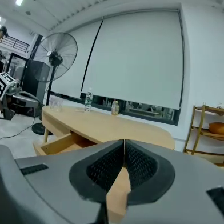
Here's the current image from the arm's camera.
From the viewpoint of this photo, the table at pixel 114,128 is 0.503 metres away.
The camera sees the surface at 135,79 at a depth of 1.187 metres.
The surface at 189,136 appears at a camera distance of 0.719 metres.
